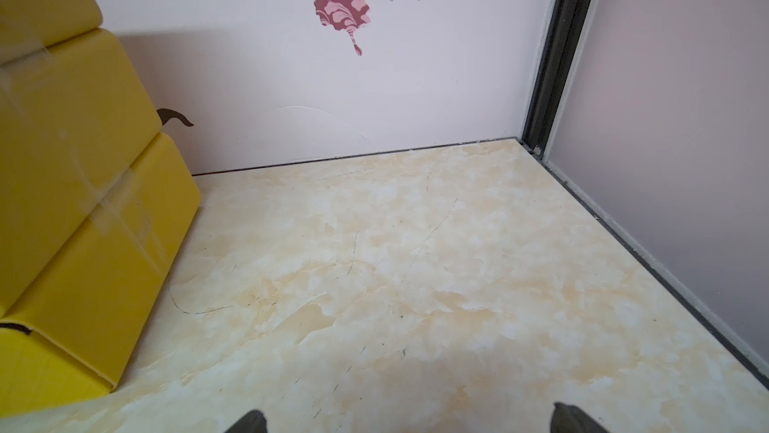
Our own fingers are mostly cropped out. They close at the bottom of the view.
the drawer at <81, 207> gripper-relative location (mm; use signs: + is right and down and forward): -204, -31, 110
